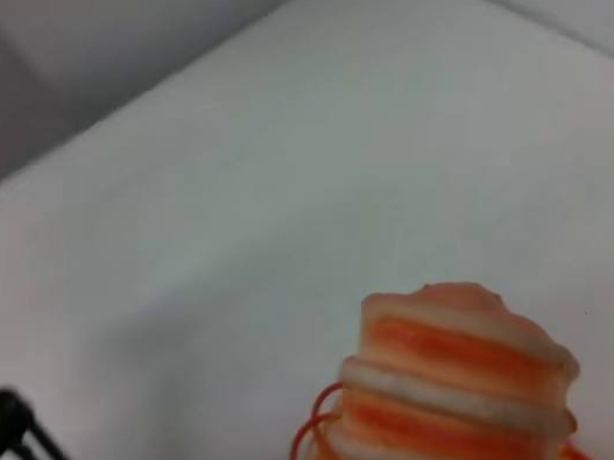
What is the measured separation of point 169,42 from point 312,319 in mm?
432

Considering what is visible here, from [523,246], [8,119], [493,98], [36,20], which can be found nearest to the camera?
[523,246]

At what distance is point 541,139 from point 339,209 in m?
0.155

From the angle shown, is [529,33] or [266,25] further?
[266,25]

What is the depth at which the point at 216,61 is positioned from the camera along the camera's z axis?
770mm

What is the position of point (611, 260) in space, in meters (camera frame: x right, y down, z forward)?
(0.183, 0.018, 0.431)

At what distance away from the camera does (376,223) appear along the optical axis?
521 mm

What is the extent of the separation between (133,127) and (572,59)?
43.2 cm

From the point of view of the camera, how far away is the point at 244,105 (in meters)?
0.691

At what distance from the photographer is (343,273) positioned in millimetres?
502

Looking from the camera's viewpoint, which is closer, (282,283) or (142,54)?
(282,283)

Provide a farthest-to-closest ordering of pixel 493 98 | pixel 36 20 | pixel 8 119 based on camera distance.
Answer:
pixel 8 119 → pixel 36 20 → pixel 493 98

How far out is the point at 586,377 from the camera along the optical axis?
0.390 metres

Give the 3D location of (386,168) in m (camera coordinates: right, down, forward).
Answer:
(0.062, -0.049, 0.556)

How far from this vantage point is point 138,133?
73.1cm

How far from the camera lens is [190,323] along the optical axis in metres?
0.524

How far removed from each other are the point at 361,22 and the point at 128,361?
0.405m

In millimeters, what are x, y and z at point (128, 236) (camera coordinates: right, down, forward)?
(-157, 6, 620)

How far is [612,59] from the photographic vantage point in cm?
54.3

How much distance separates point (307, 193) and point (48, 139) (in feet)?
1.477

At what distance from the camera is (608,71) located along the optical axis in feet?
1.759

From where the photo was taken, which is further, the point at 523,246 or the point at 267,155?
the point at 267,155

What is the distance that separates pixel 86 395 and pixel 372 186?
0.263 m
